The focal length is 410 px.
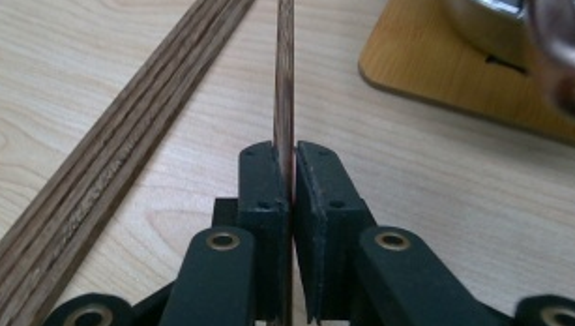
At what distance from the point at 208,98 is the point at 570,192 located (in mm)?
135

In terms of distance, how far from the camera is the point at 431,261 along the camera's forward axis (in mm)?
69

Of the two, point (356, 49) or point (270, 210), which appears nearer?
point (270, 210)

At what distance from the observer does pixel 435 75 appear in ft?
0.539

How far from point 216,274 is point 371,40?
141 millimetres

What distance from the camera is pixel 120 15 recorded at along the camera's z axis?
0.667 feet

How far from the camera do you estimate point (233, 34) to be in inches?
7.45

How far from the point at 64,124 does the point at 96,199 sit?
0.047 metres

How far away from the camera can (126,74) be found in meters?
0.184

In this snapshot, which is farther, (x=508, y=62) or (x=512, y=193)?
(x=508, y=62)

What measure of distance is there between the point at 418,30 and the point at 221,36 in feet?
0.281

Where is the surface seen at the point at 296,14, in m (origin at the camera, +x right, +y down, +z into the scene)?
(0.004, -0.071, 0.192)

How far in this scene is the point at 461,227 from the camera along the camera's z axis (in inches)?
5.49

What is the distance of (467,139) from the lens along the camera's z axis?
0.154 metres

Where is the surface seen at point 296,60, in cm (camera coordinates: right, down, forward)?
(0.4, -4.5, 17.9)

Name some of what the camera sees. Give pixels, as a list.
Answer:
- steel bowl (463,4)

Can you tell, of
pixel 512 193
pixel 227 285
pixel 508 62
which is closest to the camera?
pixel 227 285

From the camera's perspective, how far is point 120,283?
0.138 m
